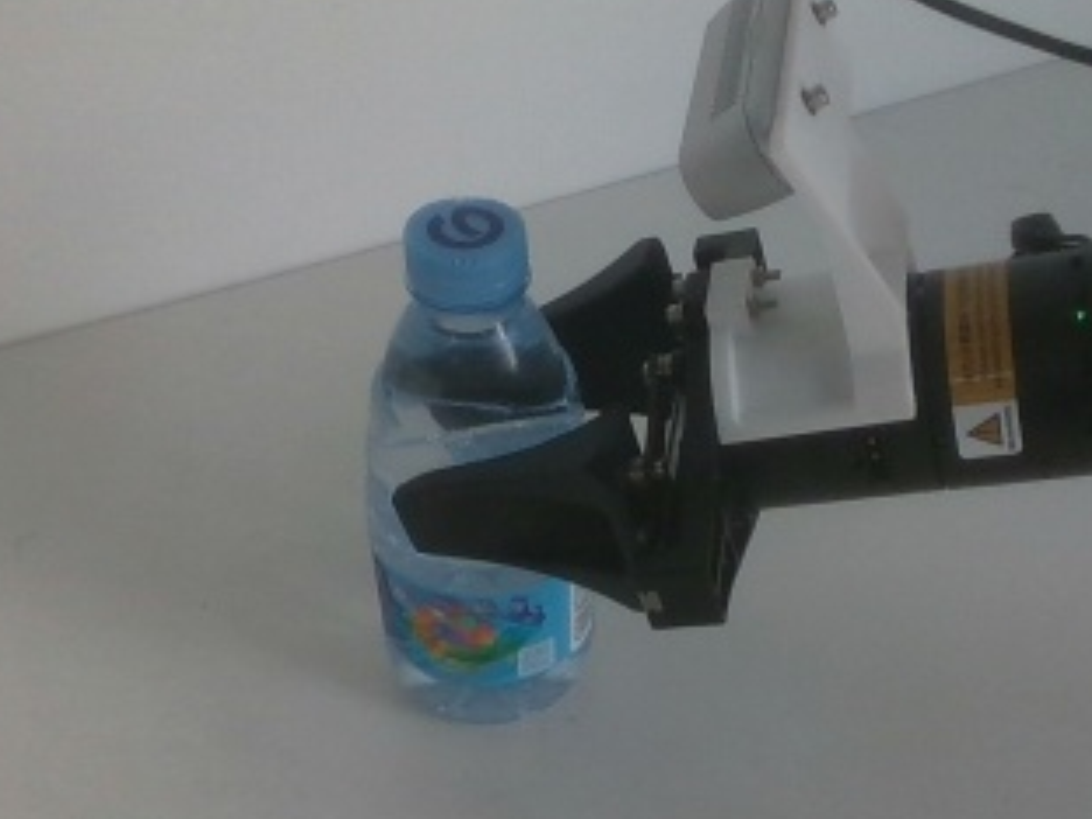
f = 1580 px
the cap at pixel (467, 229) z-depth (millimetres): 391
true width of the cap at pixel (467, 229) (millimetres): 29
